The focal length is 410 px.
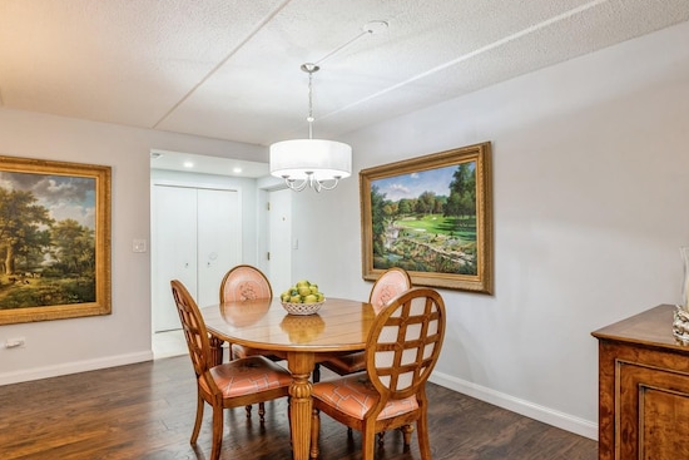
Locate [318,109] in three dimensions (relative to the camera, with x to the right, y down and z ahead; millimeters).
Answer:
(-220, -1023, 3504)

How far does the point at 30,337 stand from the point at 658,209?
4622 millimetres

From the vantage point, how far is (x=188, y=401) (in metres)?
2.99

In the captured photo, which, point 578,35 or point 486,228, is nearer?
point 578,35

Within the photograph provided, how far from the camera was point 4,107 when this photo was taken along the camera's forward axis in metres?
3.33

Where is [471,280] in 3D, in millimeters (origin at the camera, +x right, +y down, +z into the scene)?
(941, 373, 3073)

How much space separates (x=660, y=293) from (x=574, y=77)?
1.34m

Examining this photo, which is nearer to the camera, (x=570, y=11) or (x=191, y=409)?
(x=570, y=11)

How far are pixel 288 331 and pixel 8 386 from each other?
109 inches

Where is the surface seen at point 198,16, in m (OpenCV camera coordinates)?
(-0.71, -1.04, 2.00)

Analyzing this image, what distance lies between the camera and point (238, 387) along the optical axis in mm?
2074

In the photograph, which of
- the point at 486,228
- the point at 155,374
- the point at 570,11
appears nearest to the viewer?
the point at 570,11

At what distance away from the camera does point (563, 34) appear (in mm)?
2246

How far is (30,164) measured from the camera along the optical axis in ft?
11.3

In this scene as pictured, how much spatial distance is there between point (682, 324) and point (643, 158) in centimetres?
116

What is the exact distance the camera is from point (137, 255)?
399cm

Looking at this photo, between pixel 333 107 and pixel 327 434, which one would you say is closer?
pixel 327 434

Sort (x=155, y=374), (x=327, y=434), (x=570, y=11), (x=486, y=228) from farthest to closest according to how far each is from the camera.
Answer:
(x=155, y=374)
(x=486, y=228)
(x=327, y=434)
(x=570, y=11)

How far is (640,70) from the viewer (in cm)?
227

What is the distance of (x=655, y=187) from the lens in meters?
2.21

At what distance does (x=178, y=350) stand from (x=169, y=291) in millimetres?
1134

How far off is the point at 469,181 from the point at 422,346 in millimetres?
1619

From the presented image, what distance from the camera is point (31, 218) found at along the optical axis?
346 centimetres
